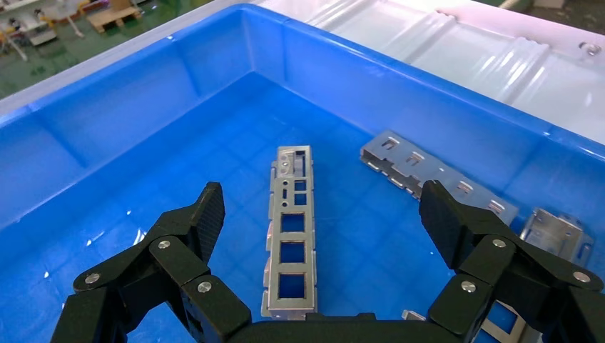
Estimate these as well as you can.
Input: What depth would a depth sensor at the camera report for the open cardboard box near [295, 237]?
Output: no open cardboard box visible
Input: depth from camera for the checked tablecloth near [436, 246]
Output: no checked tablecloth in this image
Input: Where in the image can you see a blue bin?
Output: [107, 86]
